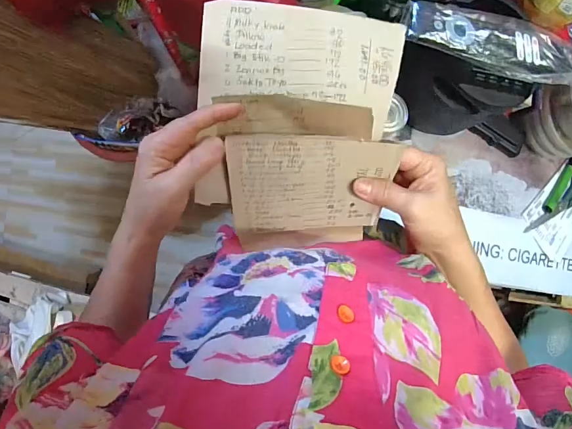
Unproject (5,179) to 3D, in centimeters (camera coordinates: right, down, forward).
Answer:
(-95.4, -12.8, 113.7)

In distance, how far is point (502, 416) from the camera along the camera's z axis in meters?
0.212

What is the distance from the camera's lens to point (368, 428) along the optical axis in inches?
7.70

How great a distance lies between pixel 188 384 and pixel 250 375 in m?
0.036

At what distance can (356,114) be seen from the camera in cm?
28.8

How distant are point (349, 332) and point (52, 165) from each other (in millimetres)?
1368

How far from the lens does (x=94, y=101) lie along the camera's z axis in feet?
2.525

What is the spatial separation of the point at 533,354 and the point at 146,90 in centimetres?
109.9

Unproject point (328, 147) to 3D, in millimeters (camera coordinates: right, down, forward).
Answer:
(33, -52, 309)

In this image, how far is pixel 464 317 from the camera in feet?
0.922

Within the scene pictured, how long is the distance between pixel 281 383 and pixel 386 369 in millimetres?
70

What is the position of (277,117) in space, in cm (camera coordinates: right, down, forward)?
(-0.6, -7.5, 30.9)

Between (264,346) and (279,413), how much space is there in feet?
0.153

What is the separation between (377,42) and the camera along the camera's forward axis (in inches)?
11.34

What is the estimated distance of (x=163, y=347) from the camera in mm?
236

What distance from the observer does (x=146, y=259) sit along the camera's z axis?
1.114ft

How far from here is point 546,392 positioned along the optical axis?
0.269 m
